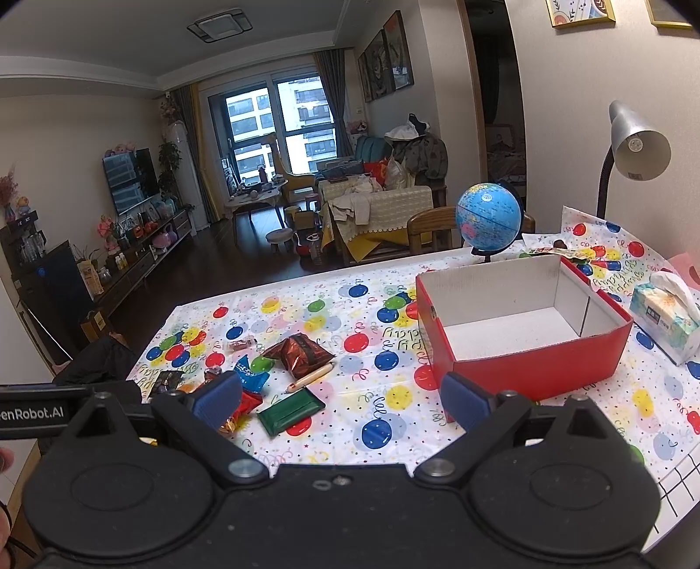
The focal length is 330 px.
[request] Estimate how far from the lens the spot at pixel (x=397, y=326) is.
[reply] 571 mm.
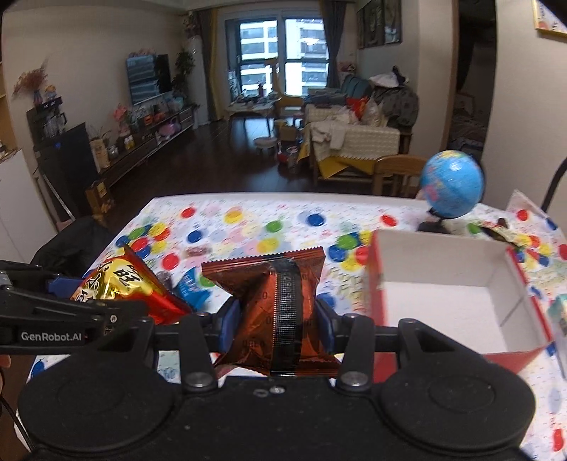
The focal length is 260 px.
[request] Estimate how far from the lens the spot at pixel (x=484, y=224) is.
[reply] 532 mm.
